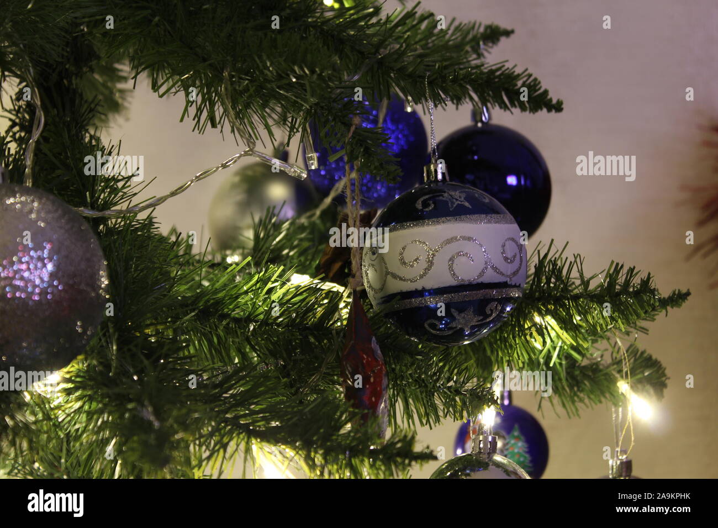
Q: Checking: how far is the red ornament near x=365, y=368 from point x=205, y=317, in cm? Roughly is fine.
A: 8 centimetres
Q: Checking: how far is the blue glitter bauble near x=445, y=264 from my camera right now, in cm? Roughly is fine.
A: 44 centimetres
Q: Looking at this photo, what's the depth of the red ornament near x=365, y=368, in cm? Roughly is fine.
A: 43 centimetres
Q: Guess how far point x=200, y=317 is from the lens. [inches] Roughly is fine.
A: 18 inches
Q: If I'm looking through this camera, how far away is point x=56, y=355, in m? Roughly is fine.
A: 0.37 metres
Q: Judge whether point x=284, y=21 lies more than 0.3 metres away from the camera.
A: yes
